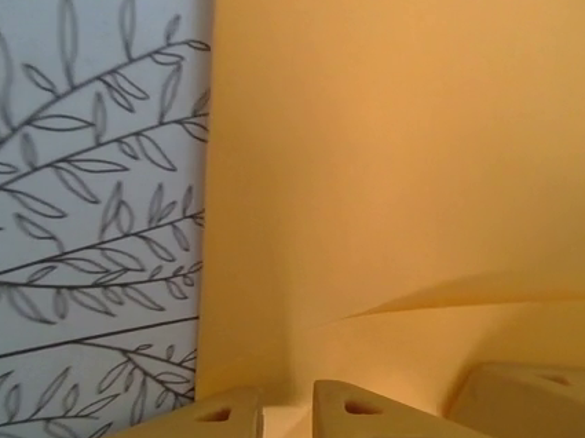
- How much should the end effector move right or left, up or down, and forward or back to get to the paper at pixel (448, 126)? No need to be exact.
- Right 0.03 m; up 0.04 m; forward 0.02 m
